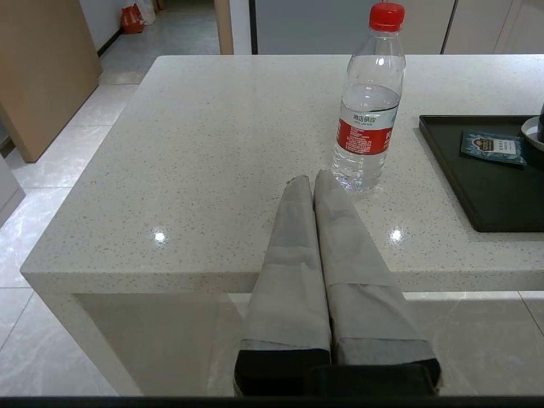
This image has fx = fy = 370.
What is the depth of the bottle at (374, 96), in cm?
38.9
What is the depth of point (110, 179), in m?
0.491
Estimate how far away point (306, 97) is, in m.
0.651
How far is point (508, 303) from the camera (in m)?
1.250
